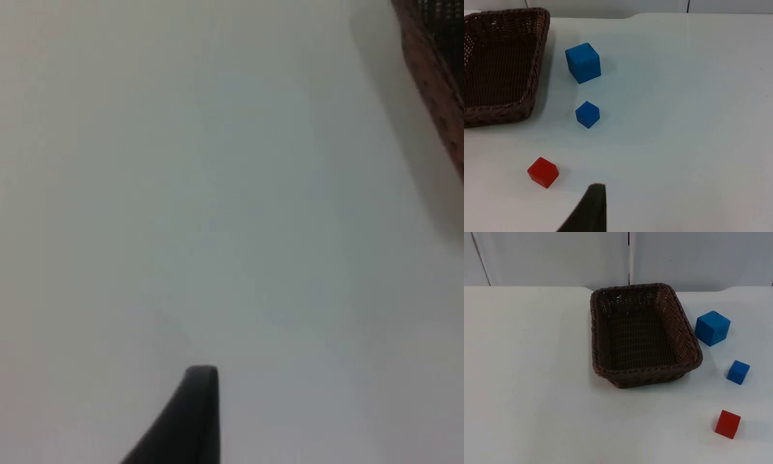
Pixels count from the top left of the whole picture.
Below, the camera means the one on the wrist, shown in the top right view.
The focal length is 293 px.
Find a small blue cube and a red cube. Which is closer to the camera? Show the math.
Small blue cube: pixel (588, 114), depth ≈ 48.2 cm
Red cube: pixel (543, 171), depth ≈ 41.4 cm
Depths: 41.4 < 48.2
Answer: red cube
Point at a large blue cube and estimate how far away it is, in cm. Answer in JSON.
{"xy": [583, 63], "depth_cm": 53.5}
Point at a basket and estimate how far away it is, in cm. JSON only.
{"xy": [502, 63], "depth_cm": 60.6}
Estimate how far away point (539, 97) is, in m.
0.55
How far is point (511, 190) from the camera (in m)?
0.43
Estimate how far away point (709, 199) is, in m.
0.41
